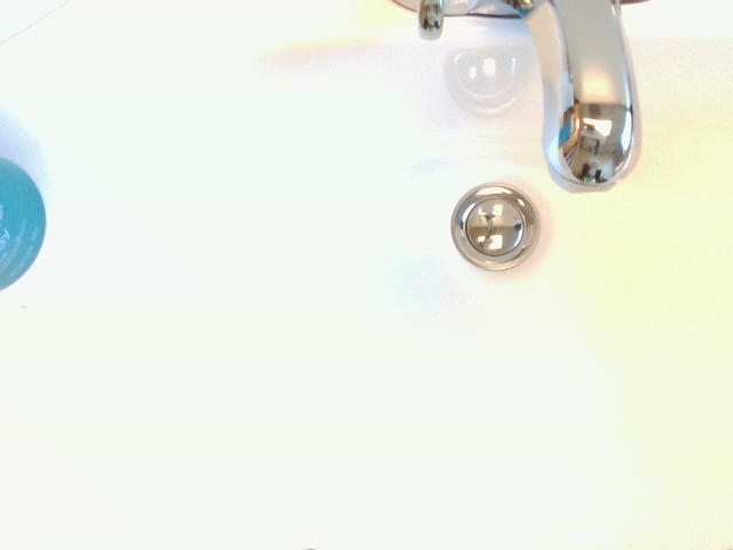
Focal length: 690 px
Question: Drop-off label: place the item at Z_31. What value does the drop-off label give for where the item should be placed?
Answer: The label says the item should be placed at Z_31.

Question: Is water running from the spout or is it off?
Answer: It is off

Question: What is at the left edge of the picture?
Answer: A round teal object, partly cut off

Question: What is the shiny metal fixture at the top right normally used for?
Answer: It is used to run water into the sink.

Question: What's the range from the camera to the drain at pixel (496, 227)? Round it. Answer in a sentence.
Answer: The drain at pixel (496, 227) sits 45 centimeters from the camera.

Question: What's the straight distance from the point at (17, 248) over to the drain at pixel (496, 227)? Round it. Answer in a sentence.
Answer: A straight line from the point at (17, 248) to the drain at pixel (496, 227) would be 30 centimeters long.

